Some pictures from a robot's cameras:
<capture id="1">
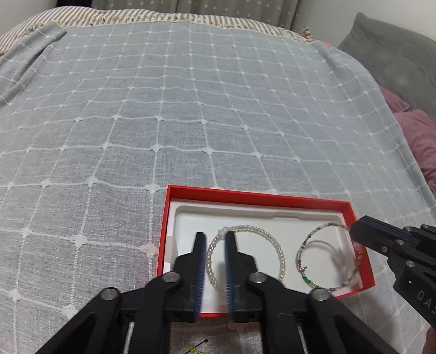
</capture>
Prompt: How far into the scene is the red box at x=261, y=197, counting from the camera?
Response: 6.2 inches

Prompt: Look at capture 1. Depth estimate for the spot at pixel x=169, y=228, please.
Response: 5.4 inches

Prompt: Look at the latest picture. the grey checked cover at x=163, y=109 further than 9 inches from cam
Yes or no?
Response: yes

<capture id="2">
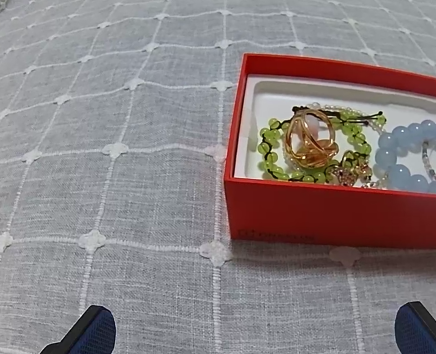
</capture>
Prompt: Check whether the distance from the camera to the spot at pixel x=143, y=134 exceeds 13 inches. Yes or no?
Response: no

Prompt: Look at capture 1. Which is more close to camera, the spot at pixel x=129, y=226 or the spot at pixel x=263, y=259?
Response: the spot at pixel x=263, y=259

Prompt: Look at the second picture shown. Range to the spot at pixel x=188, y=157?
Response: 8.2 inches

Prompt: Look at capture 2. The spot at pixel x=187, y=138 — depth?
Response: 8.6 inches

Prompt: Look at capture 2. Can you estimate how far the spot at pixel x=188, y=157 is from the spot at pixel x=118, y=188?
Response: 1.9 inches

